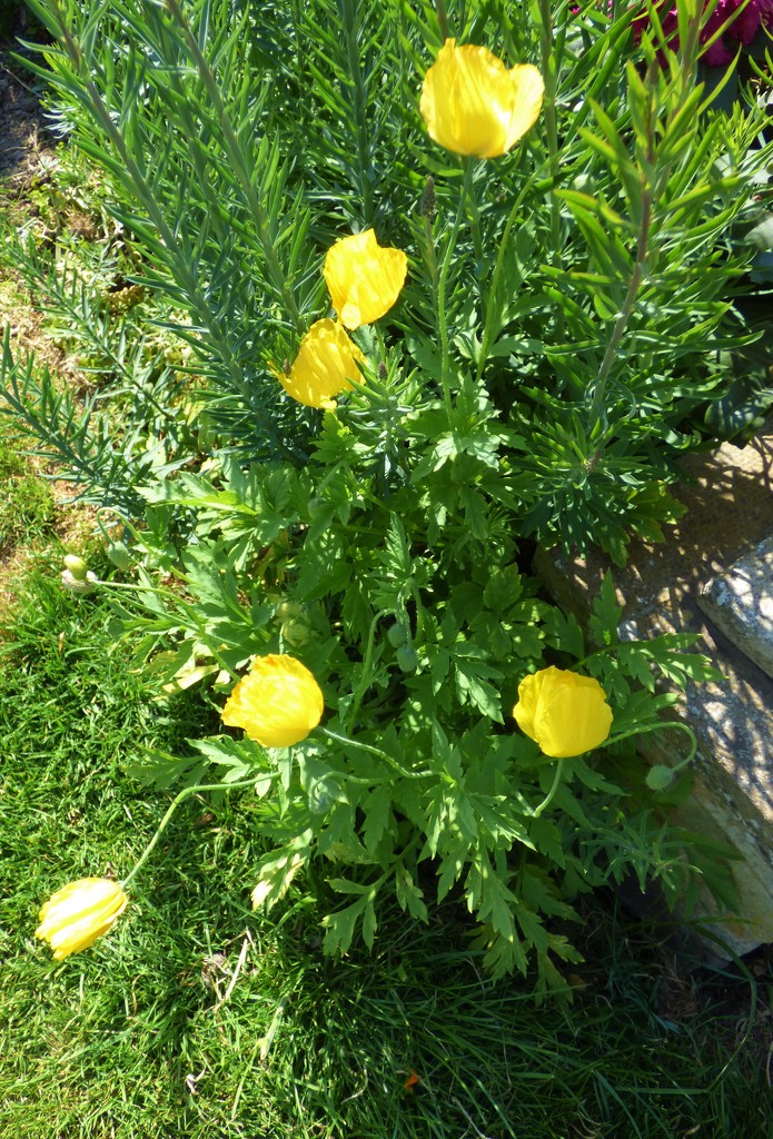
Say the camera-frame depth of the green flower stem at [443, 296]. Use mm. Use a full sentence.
From the look of it, the green flower stem at [443, 296] is 551 millimeters from the camera.

